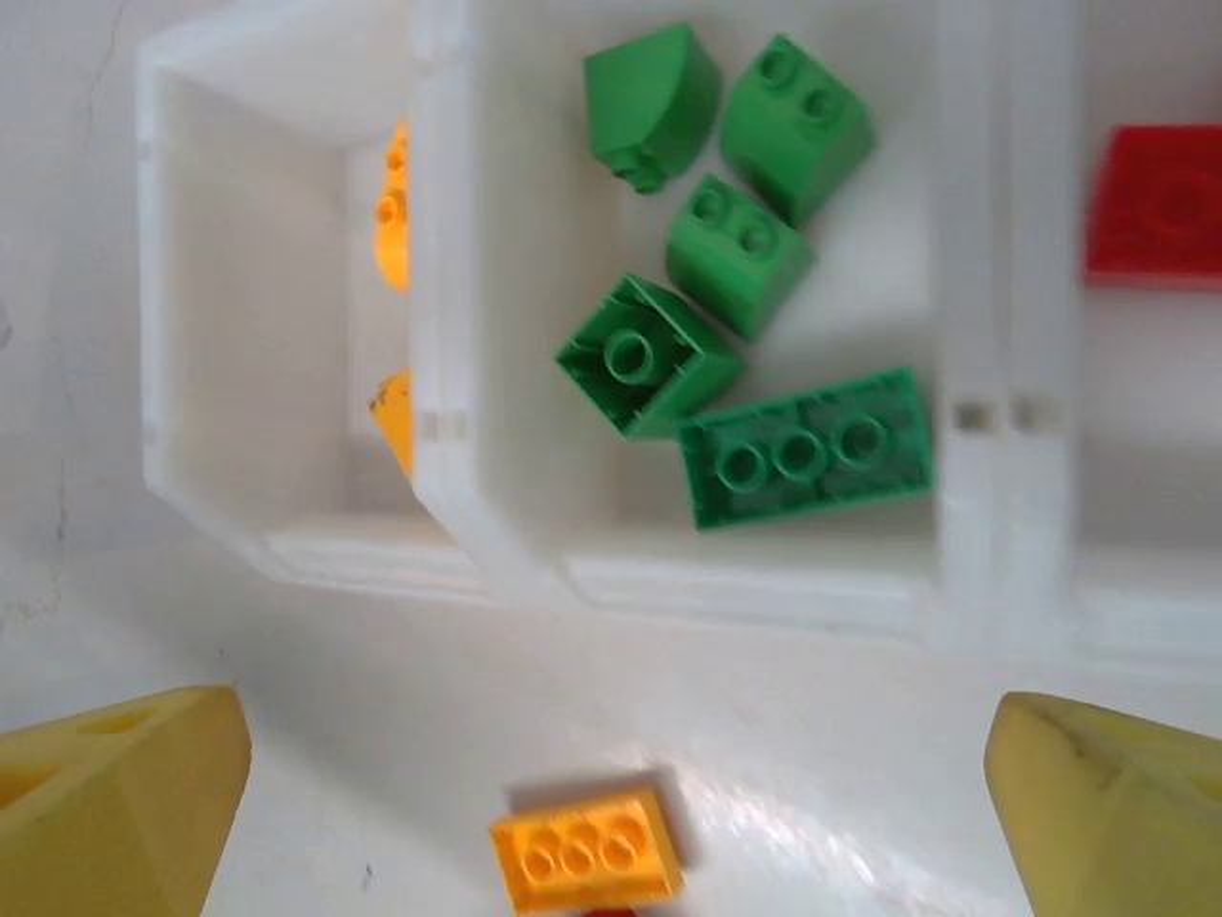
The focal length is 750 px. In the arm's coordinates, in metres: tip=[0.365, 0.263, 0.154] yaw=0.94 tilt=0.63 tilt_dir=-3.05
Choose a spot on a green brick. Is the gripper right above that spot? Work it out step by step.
Green brick: at (842, 447)
Where the gripper would land: (789, 594)
Error right in the image ≈ 0.009 m
Error up in the image ≈ 0.035 m
Image right, in the arm's axes = (cos(yaw), sin(yaw)) = (cos(0.94), sin(0.94)) = (0.590, 0.808)
Image up, in the arm's axes = (-sin(yaw), cos(yaw)) = (-0.808, 0.590)
Move = error right · image right + error up · image up = 0.009 · (0.590, 0.808) + 0.035 · (-0.808, 0.590) = (-0.023, 0.028) m
New position = tip + move = (0.365, 0.263) + (-0.023, 0.028) = (0.342, 0.291) m
Length of the move = √((-0.023)² + 0.028²) = 0.036 m
Lined up (within 0.02 m)? 0.036 ≥ 0.02, so no
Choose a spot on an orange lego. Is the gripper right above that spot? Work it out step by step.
Orange lego: at (596, 851)
Where the gripper would land: (789, 594)
Error right in the image ≈ -0.070 m
Error up in the image ≈ -0.097 m
Image right, in the arm's axes = (cos(yaw), sin(yaw)) = (cos(0.94), sin(0.94)) = (0.590, 0.808)
Image up, in the arm's axes = (-sin(yaw), cos(yaw)) = (-0.808, 0.590)
Move = error right · image right + error up · image up = -0.070 · (0.590, 0.808) + (-0.097) · (-0.808, 0.590) = (0.037, -0.114) m
New position = tip + move = (0.365, 0.263) + (0.037, -0.114) = (0.402, 0.149) m
Length of the move = √(0.037² + (-0.114)²) = 0.120 m
Lined up (within 0.02 m)? 0.120 ≥ 0.02, so no
